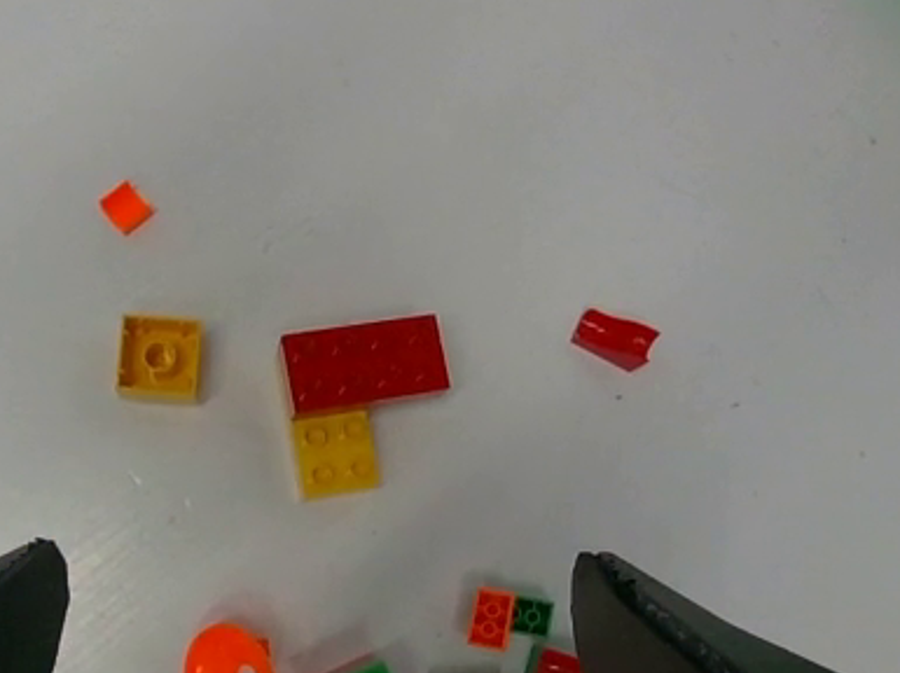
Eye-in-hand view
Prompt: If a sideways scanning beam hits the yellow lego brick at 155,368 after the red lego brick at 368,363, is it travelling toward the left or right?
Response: left

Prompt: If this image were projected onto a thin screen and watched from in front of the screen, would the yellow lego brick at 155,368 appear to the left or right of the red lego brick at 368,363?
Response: left

